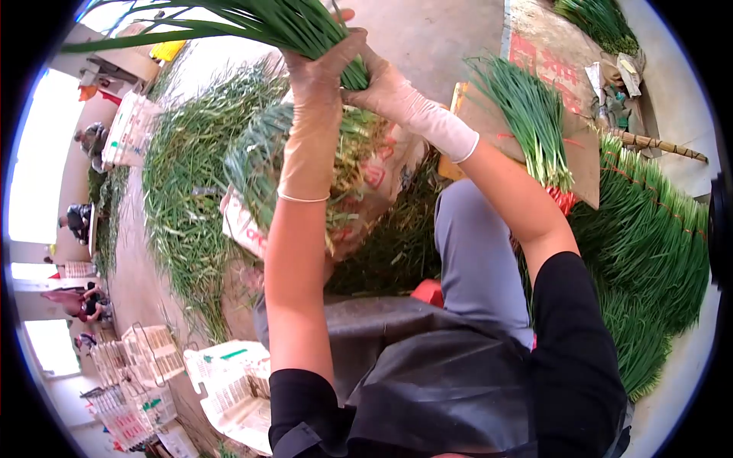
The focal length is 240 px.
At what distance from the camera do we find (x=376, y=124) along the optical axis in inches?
20.37

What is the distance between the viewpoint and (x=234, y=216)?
608 mm

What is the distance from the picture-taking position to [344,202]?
548 mm

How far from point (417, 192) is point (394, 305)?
47.4 centimetres

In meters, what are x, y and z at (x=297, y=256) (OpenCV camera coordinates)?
(-0.086, 0.029, 0.272)

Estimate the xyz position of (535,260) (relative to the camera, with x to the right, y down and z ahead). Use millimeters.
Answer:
(218, 37, 251)

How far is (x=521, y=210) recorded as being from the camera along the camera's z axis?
0.248 meters

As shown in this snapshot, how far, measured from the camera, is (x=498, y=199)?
0.268 m

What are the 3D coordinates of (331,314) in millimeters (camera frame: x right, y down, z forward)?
(-86, 185, 501)

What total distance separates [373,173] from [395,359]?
1.350ft

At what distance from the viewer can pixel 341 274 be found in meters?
0.733

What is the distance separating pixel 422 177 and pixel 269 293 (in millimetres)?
733

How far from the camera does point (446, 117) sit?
250 mm

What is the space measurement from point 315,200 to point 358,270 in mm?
494

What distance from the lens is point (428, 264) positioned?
28.86 inches

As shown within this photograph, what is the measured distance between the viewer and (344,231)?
614 mm

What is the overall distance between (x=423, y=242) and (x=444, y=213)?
1.103 ft
